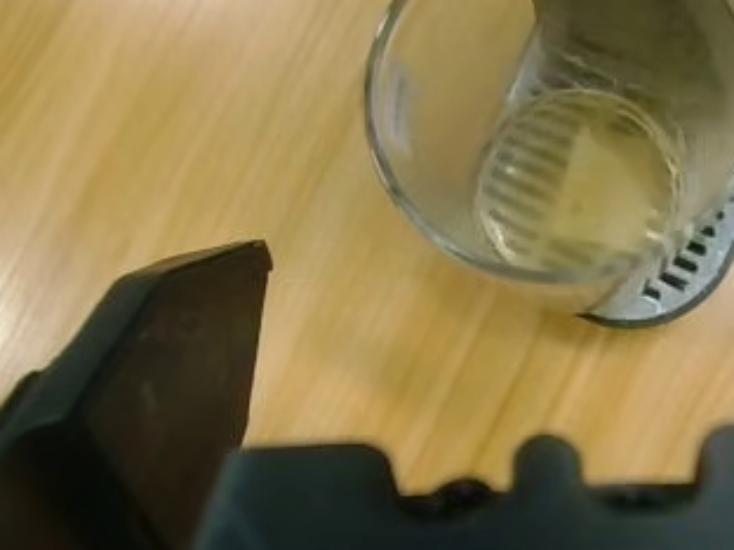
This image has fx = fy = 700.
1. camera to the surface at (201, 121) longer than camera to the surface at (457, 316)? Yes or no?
yes
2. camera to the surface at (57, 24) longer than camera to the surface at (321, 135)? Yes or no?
yes
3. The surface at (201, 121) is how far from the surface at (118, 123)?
3.2cm
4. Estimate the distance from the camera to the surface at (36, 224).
28.6cm
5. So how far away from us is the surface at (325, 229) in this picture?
25.1cm
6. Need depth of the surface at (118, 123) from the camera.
28.3cm
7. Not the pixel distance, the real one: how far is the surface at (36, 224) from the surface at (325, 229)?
10.8cm
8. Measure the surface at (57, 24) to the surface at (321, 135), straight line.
11.5cm
